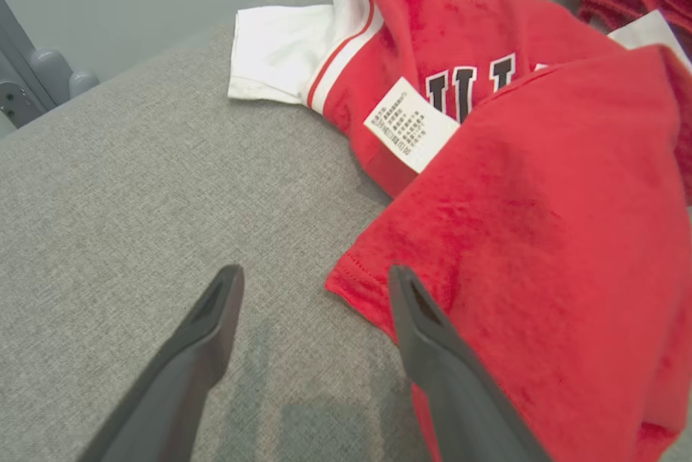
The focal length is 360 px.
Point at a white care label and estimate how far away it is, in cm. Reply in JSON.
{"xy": [405, 121], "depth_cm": 14.8}
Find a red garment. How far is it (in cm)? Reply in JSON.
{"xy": [537, 228], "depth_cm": 11.6}
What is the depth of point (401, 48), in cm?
19.4
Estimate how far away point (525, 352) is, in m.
0.10
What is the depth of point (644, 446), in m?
0.12
